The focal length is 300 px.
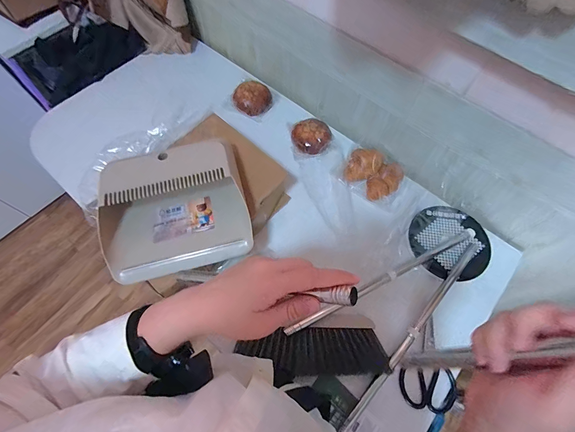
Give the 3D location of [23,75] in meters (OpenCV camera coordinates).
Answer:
(-0.953, -0.505, 1.097)

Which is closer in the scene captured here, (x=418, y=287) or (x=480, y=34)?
(x=480, y=34)

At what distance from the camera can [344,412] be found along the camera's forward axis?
548 millimetres

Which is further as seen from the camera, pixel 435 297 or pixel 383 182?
pixel 383 182

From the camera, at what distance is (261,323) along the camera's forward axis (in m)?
0.271

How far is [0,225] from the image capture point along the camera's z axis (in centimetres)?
134.6

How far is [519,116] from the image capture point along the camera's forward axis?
51.7 centimetres

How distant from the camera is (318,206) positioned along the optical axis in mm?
741

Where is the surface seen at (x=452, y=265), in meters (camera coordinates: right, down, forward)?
(0.356, 0.106, 0.654)

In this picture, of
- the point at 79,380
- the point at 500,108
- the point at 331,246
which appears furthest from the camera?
the point at 331,246

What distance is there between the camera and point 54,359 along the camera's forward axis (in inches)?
11.41

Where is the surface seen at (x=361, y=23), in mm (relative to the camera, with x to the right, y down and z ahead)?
(146, -379, 598)

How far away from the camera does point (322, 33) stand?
2.262ft

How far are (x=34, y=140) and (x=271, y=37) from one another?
703mm

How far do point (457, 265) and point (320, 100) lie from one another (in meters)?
0.530

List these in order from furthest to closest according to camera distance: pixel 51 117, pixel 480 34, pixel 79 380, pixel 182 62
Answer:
1. pixel 182 62
2. pixel 51 117
3. pixel 480 34
4. pixel 79 380

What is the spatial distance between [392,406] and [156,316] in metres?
0.489

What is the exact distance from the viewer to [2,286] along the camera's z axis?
4.183ft

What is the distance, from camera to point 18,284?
1.288m

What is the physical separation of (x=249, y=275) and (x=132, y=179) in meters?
0.441

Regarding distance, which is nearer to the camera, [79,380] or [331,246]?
[79,380]

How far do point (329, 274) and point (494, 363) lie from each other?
5.78 inches

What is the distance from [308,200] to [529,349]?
554 millimetres
